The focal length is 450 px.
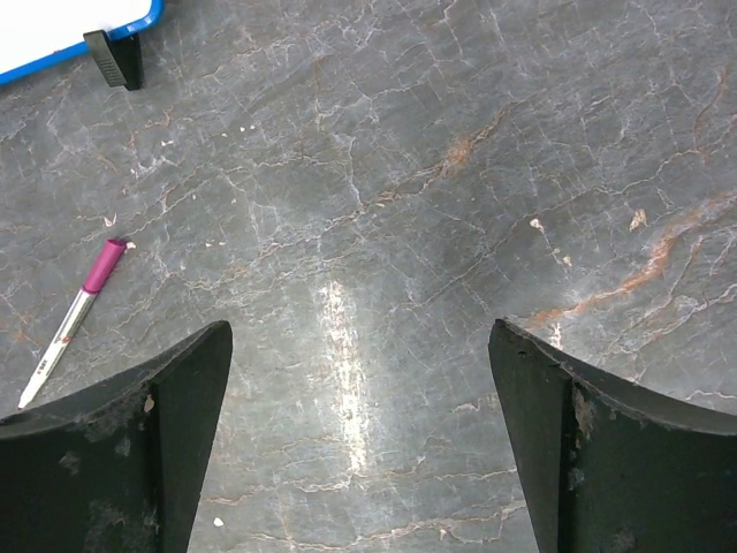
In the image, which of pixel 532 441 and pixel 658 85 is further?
pixel 658 85

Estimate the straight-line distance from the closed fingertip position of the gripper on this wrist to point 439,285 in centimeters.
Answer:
11.4

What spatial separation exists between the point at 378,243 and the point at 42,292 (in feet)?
0.887

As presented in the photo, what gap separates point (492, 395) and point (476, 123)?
0.489 feet

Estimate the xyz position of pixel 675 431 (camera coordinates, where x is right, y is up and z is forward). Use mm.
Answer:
(44, -22, 63)

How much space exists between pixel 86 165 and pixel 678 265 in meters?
0.375

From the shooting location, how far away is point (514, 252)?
241 millimetres

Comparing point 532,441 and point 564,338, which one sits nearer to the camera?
point 532,441

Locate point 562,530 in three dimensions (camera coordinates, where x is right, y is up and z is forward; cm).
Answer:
(4.3, -5.5, 9.7)

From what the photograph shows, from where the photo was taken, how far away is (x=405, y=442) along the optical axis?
0.268 meters

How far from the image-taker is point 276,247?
28.1 centimetres

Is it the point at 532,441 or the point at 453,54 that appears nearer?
the point at 532,441

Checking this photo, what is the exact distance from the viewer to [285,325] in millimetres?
284

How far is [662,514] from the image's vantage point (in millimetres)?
67

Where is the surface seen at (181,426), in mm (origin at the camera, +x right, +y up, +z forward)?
(-45, -36, 109)

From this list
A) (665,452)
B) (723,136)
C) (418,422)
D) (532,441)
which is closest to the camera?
(665,452)

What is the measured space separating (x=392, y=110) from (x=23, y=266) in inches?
12.12

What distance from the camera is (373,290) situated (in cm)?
26.5

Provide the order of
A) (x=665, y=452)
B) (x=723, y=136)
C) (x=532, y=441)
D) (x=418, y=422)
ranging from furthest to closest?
1. (x=418, y=422)
2. (x=723, y=136)
3. (x=532, y=441)
4. (x=665, y=452)

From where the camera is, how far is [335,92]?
262mm

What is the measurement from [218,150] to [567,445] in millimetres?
264

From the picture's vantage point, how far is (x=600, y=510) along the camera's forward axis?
0.268 ft

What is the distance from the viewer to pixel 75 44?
0.910ft

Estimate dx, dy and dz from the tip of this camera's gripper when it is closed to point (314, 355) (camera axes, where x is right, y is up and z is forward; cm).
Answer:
(-3.0, -3.0, 13.1)

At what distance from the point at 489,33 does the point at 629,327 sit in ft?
0.553

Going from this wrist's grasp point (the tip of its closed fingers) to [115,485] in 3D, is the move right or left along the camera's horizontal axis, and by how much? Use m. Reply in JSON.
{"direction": "left", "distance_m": 0.043}

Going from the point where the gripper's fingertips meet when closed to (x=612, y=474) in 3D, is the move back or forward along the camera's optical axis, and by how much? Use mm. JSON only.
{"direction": "back", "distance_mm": 71}
